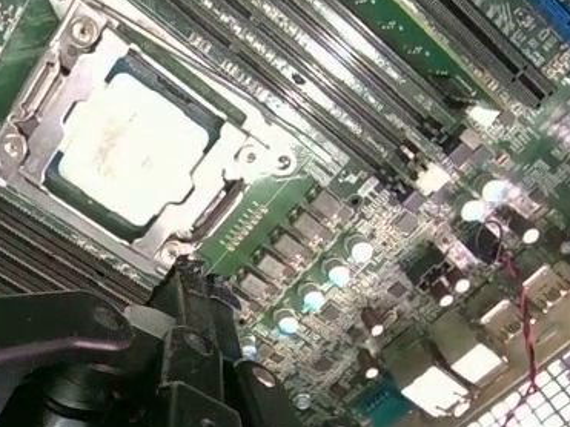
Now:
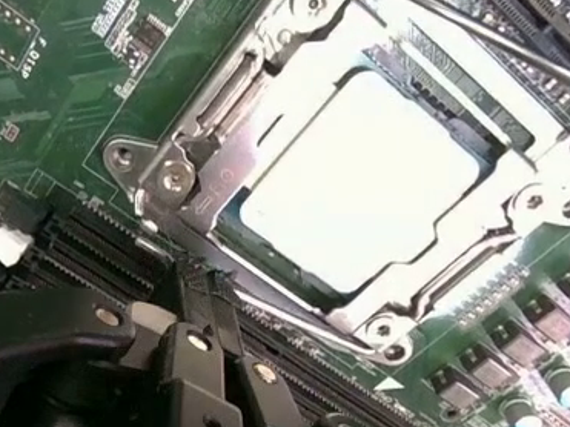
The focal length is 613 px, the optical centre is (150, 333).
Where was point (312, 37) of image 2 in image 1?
[86, 51]
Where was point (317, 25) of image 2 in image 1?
[88, 43]
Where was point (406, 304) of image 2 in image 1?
[186, 234]
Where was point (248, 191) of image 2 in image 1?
[61, 154]
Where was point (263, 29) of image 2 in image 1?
[56, 47]
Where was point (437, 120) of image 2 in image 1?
[176, 104]
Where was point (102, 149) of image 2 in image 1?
out of view
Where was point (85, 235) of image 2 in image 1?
out of view
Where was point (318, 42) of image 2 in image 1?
[90, 54]
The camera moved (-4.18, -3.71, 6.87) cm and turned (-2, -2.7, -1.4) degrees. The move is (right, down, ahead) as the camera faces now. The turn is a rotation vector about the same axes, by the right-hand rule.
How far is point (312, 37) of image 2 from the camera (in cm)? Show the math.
Match in image 1: (86, 51)
Lens distortion: small
Corrected for the turn = (86, 51) rotated by (2, 2.7, 1.4) degrees = (121, 25)
Parallax in x = 121 − 312 = -191 px
Pixels from centre = 121 − 150 = -29 px
Depth = (focal length × move right − pixels from centre × move ahead) ÷ parallax = (613 × (-4.18) − (-29) × 6.87) ÷ (-191) = (-2562.34 − (-199.23)) ÷ (-191) = -2363.11 ÷ (-191) = 12.4 cm
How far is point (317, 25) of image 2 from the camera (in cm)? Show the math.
Match in image 1: (88, 43)
Lens distortion: small
Corrected for the turn = (88, 43) rotated by (2, 2.7, 1.4) degrees = (124, 16)
Parallax in x = 124 − 317 = -193 px
Pixels from centre = 124 − 150 = -26 px
Depth = (focal length × move right − pixels from centre × move ahead) ÷ parallax = (613 × (-4.18) − (-26) × 6.87) ÷ (-193) = (-2562.34 − (-178.62)) ÷ (-193) = -2383.72 ÷ (-193) = 12.4 cm
